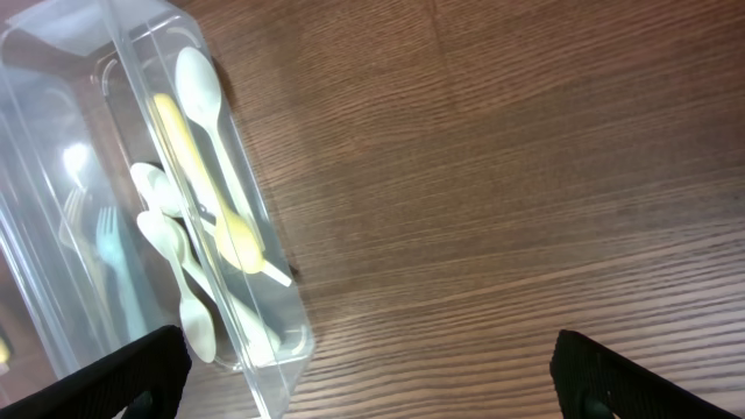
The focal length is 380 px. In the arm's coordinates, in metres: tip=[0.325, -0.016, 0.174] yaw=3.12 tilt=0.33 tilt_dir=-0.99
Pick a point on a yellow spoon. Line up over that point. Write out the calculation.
Yellow spoon: pixel (239, 249)
Going straight down, the gripper lands at: (419, 216)
Offset right in the picture ≈ -0.137 m
Offset up in the picture ≈ -0.030 m
Picture right, in the arm's axes = (cos(yaw), sin(yaw)) = (cos(3.12), sin(3.12)) = (-1.000, 0.022)
Picture up, in the arm's axes = (-sin(yaw), cos(yaw)) = (-0.022, -1.000)
Move = offset right × picture right + offset up × picture up = -0.137 × (-1.000, 0.022) + (-0.030) × (-0.022, -1.000) = (0.138, 0.027) m
New position = tip + move = (0.325, -0.016) + (0.138, 0.027) = (0.463, 0.011) m
Distance to move = √(0.138² + 0.027²) = 0.141 m
Lined up to begin with (within 0.02 m)? 0.141 ≥ 0.02, so no
